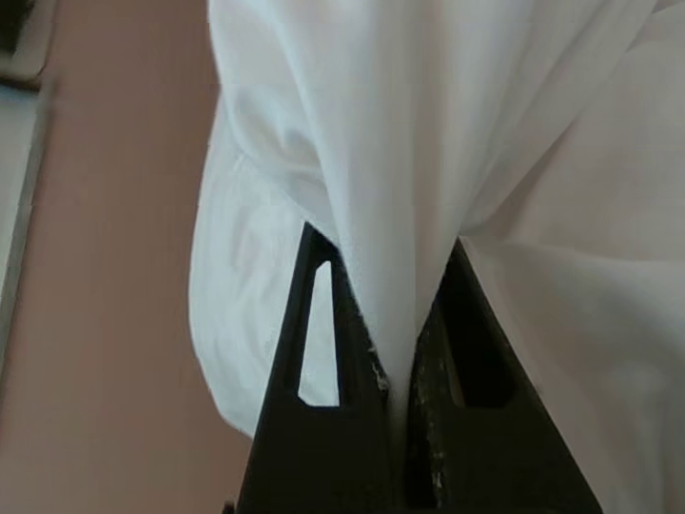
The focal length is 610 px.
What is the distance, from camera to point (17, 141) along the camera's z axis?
1611mm

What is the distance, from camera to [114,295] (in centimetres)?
166.2

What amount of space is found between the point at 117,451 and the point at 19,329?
409mm

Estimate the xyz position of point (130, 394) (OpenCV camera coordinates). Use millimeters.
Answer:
(-575, 371, 1647)

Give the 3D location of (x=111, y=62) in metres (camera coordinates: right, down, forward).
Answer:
(-0.674, -0.567, 1.751)

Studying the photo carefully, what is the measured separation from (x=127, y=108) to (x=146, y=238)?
384mm

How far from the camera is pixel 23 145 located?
1.617m

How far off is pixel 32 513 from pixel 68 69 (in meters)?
1.188

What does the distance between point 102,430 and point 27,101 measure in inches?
35.91

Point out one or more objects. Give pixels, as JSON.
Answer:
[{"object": "duvet", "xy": [674, 235]}]

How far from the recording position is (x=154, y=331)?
1.693m

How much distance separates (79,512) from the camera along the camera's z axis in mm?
1566

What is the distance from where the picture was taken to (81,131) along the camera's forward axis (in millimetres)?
1685

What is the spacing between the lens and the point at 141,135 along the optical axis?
5.760 feet

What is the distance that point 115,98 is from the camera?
5.704 feet
